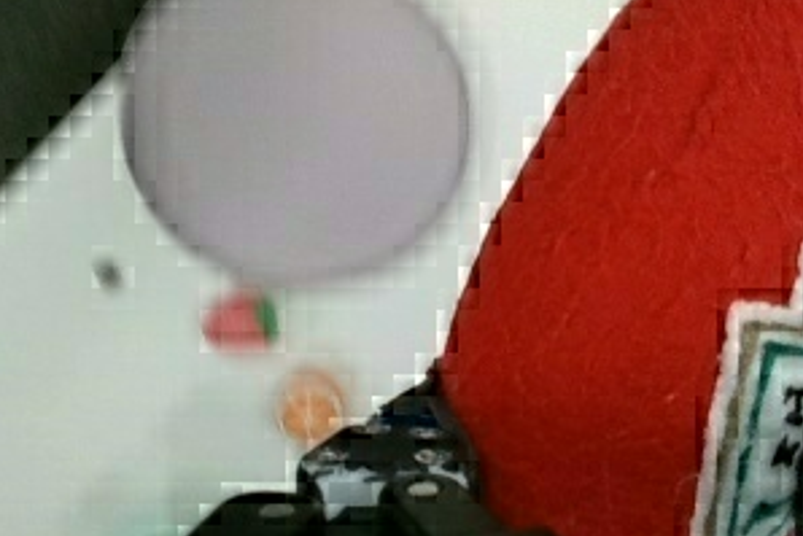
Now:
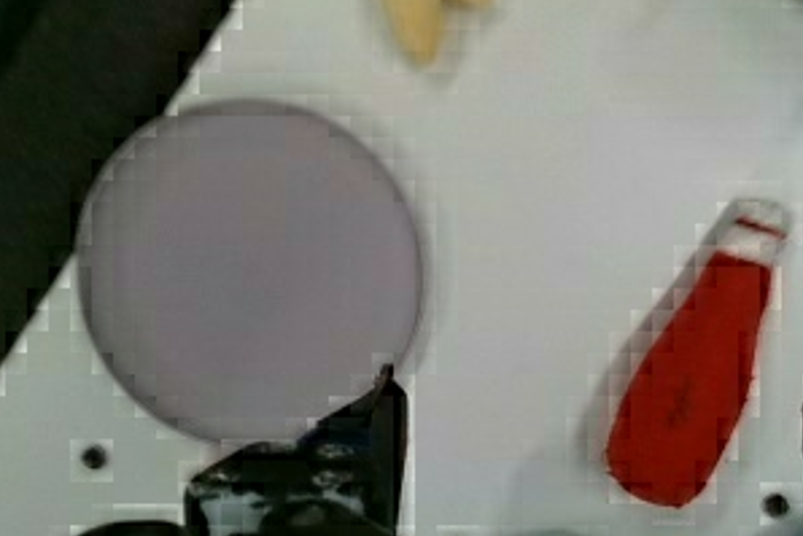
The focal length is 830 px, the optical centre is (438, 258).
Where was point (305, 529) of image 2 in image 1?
on the gripper
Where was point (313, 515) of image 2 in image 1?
on the gripper
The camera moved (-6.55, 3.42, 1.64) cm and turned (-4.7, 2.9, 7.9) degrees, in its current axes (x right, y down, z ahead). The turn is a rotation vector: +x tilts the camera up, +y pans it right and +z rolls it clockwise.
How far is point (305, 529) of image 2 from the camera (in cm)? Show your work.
Match in image 1: it moves with the camera, so can't triangulate
Depth ~ 9.6 cm
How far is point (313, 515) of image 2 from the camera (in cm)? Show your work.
Match in image 1: it moves with the camera, so can't triangulate
Depth ~ 9.8 cm
